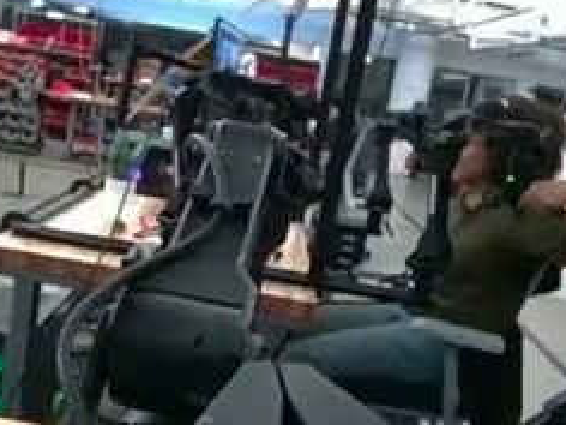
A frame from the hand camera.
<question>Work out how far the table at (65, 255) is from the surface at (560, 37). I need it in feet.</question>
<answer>Looks like 14.4 feet.</answer>
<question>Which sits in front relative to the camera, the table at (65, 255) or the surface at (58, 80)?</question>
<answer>The closer one is the table at (65, 255).</answer>
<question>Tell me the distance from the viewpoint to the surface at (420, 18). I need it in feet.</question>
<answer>Roughly 17.8 feet.</answer>
